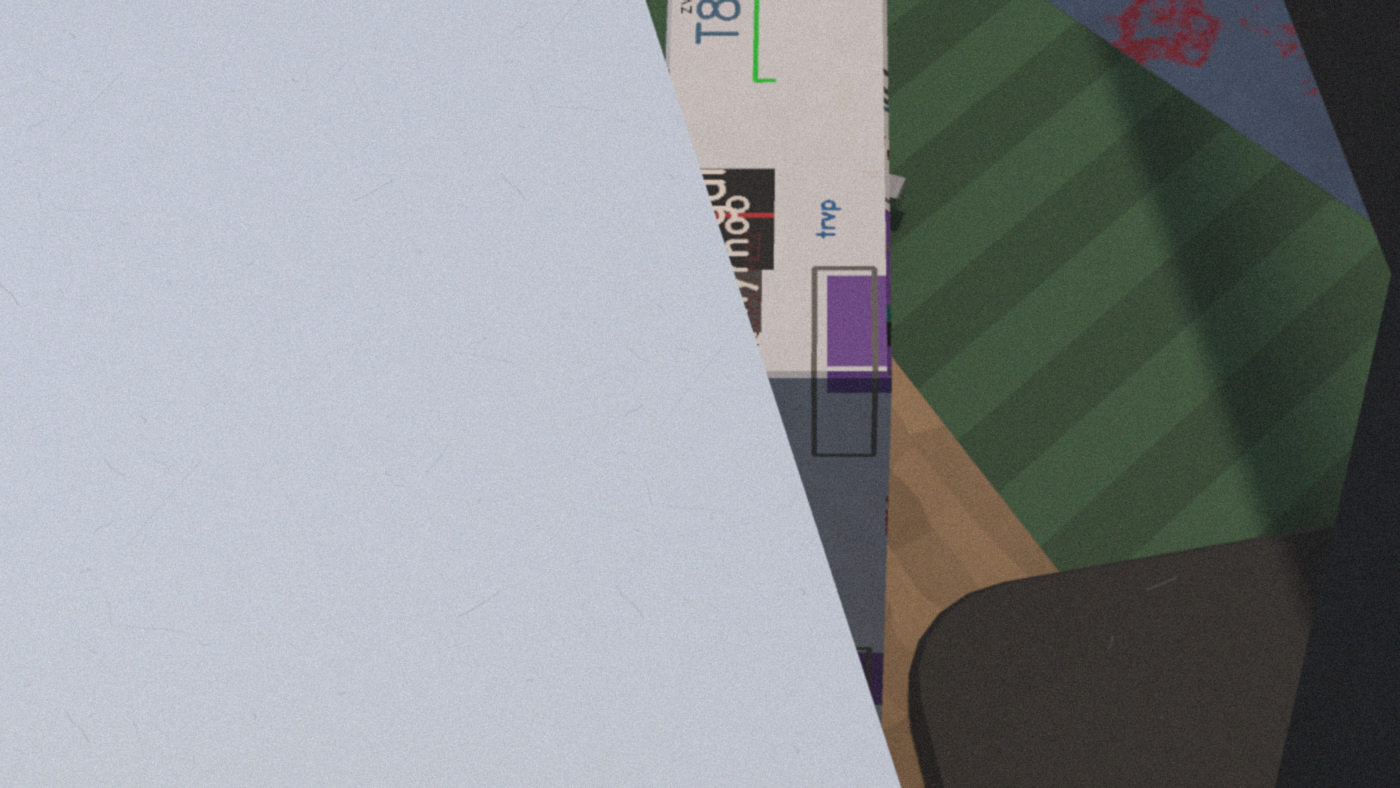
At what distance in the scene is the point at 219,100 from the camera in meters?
0.368

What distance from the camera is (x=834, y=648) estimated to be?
325mm

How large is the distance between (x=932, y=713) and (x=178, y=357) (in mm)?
349

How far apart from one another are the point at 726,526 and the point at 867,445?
8.69 inches

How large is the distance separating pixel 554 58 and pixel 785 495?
0.064 metres

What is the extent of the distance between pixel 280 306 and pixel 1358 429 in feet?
0.730

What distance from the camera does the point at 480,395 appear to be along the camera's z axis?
13.53 inches

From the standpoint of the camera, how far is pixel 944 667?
0.681m

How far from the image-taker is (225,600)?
0.330m

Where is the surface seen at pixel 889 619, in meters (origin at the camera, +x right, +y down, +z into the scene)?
(0.040, 0.047, 0.700)

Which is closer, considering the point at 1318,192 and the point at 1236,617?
the point at 1236,617

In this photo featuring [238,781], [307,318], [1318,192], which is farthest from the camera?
[1318,192]

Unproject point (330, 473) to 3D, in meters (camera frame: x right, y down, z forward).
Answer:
(-0.038, 0.008, 0.339)

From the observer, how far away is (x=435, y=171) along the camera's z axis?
362 millimetres

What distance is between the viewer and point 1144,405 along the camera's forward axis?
731 mm

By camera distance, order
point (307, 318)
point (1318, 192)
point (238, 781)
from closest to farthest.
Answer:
point (238, 781) → point (307, 318) → point (1318, 192)

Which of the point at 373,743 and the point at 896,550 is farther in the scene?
the point at 896,550

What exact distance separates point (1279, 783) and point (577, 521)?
303mm

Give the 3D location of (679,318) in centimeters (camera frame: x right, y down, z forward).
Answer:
(-0.2, -0.8, 34.9)

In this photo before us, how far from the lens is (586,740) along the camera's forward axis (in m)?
0.319

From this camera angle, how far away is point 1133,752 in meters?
0.668

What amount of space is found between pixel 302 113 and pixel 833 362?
18.5cm
